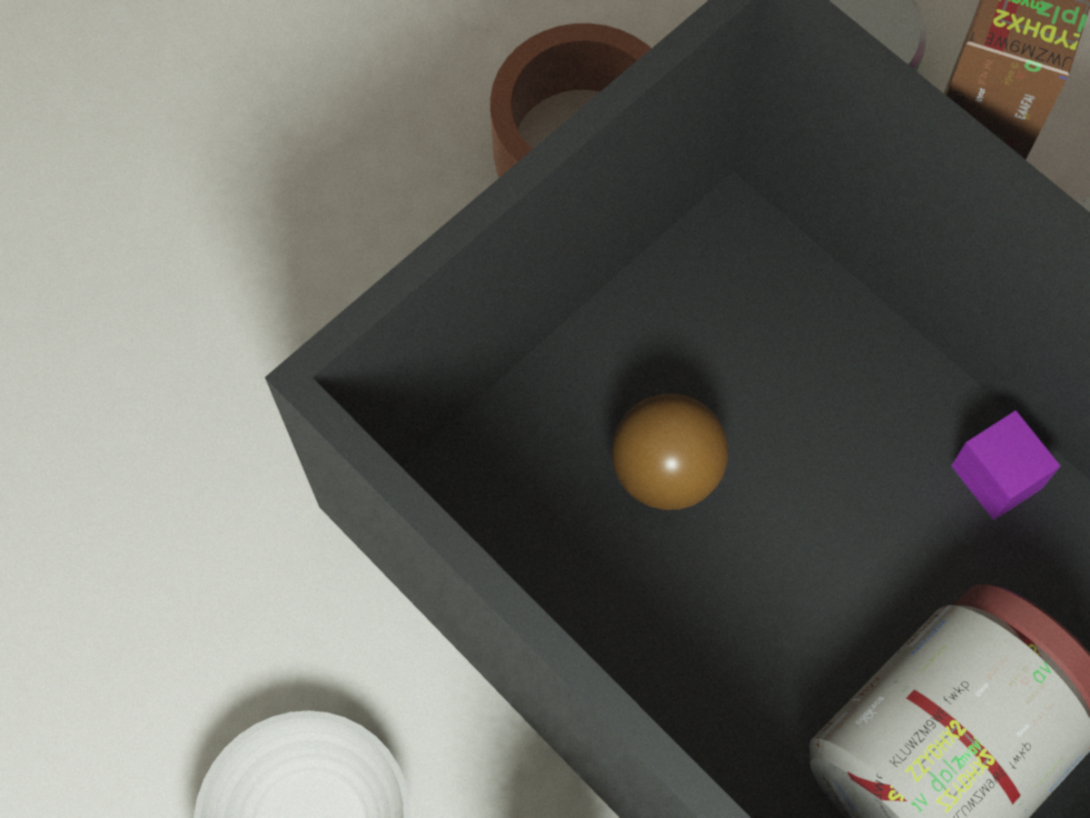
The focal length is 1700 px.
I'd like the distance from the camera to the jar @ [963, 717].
It's 72.1 centimetres away.
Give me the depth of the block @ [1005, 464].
It's about 82.1 centimetres away.
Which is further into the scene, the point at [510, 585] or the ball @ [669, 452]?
The ball @ [669, 452] is further.
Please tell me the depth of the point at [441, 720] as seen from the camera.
Around 81.5 centimetres.
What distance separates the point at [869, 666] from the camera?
The camera is 82.0 centimetres from the point at [869, 666].
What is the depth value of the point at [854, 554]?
Estimated at 84.0 centimetres.
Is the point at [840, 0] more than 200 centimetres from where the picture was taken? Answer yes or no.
no
